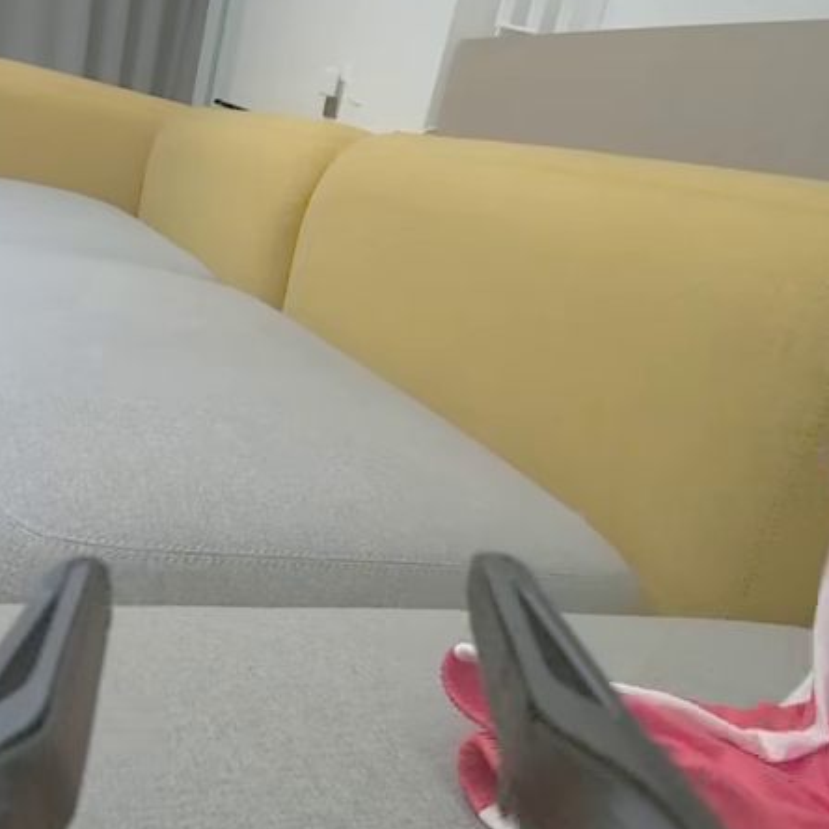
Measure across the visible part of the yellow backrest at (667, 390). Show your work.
Physical size ≈ 41.0 cm
Edge pixels: (643, 585), (696, 169)
Size in the image = √((696 - 643)² + (585 - 169)²) = 419 px
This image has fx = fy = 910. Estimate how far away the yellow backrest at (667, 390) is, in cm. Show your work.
Distance from the camera = focal length · physical size / size in the image = 910 · 41.0 / 419 = 89.0 cm
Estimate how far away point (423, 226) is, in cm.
124.5
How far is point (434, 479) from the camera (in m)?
0.761
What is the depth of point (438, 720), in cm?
36.8
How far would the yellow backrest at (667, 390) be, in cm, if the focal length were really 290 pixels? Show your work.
Distance from the camera = focal length · physical size / size in the image = 290 · 41.0 / 419 = 28.4 cm
